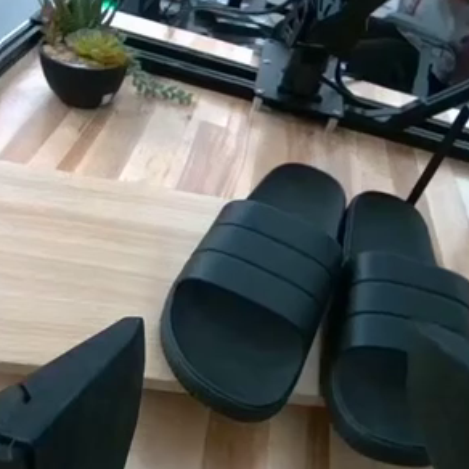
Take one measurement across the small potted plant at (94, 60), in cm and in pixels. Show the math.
Physical size ≈ 9.9 cm
Endpoints: (55, 91), (123, 39)
Apparent size = √((123 − 55)² + (91 − 39)²) = 86 px
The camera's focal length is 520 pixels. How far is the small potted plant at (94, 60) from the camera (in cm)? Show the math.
Distance = focal length × physical size ÷ apparent size = 520 × 9.9 ÷ 86 = 59.9 cm
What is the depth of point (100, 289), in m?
0.372
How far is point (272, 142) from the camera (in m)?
0.669
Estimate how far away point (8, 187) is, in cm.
42.2
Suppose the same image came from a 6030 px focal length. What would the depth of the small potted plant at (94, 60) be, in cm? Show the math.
Distance = focal length × physical size ÷ apparent size = 6030 × 9.9 ÷ 86 = 694.2 cm
